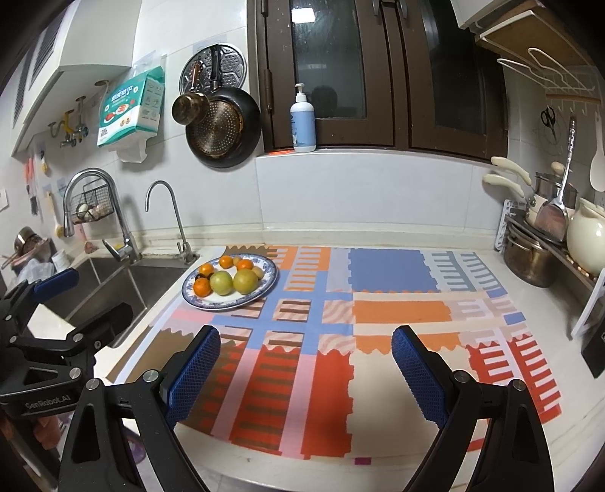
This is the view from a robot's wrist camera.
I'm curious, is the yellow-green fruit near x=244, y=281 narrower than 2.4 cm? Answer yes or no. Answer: No
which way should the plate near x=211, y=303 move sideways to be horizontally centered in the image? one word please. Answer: Right
